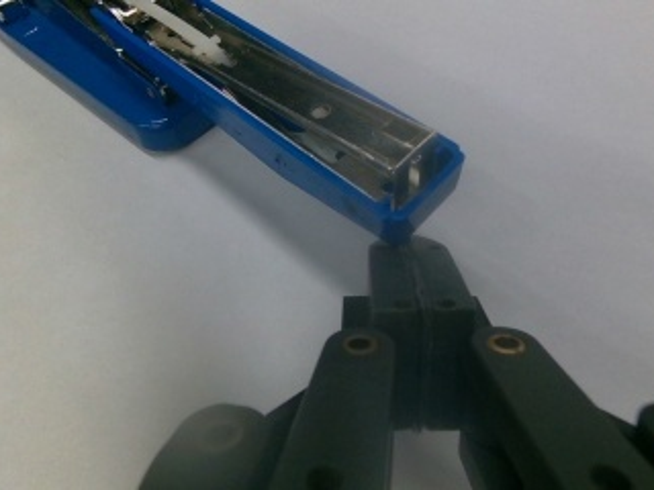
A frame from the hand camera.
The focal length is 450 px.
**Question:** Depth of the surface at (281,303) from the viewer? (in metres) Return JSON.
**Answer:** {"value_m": 0.118}

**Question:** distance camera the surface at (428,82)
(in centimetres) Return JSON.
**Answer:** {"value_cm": 15.2}

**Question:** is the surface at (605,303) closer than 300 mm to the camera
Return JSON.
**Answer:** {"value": true}

